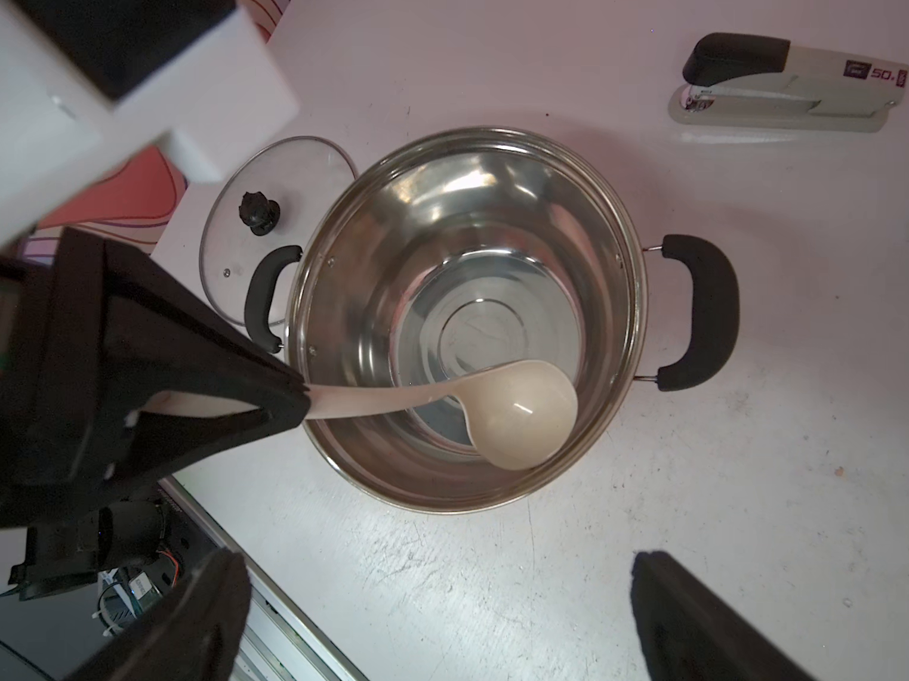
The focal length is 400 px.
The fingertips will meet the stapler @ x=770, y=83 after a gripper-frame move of 10 inches to the right, 5 inches up and 12 inches forward.
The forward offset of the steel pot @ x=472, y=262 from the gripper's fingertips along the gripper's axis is 13 inches.
